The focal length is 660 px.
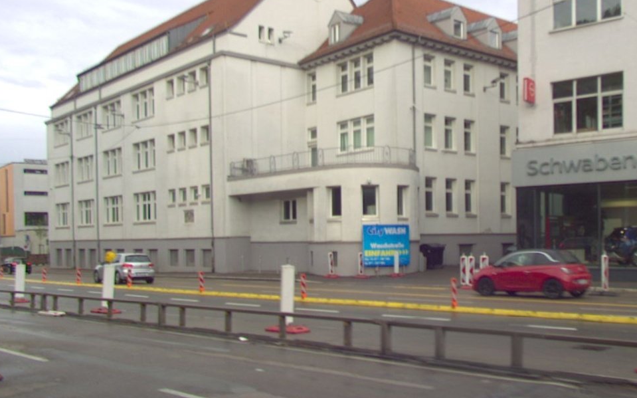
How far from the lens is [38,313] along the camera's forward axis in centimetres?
1706

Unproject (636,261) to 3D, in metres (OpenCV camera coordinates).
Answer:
(12.24, 2.33, 24.77)

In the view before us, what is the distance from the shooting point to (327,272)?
116 feet

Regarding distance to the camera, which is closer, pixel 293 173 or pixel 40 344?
pixel 40 344

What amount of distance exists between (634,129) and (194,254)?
28.9 m

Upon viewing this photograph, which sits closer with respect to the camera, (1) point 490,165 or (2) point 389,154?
(2) point 389,154

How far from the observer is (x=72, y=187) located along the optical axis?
2418 inches

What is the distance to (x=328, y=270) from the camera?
116ft

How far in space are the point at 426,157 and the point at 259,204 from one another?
10.8m

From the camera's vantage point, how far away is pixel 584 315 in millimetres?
12724

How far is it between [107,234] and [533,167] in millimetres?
38792

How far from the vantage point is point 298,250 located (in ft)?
129

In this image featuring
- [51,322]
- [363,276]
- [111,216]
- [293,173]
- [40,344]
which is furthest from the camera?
[111,216]

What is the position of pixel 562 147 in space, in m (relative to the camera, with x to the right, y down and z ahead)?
(9.98, -2.05, 26.70)

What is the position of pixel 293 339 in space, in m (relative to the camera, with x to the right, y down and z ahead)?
(-0.40, 2.21, 10.65)

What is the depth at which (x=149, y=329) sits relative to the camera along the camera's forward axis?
13.0m

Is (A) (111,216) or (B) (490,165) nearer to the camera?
(B) (490,165)

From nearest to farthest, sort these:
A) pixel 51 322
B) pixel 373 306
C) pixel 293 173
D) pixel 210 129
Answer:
pixel 51 322 < pixel 373 306 < pixel 293 173 < pixel 210 129

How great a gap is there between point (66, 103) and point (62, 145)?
12.8ft

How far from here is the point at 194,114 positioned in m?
44.9

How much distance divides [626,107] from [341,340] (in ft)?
63.5

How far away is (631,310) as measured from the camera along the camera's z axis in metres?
13.9

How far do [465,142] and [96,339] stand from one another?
35037 millimetres
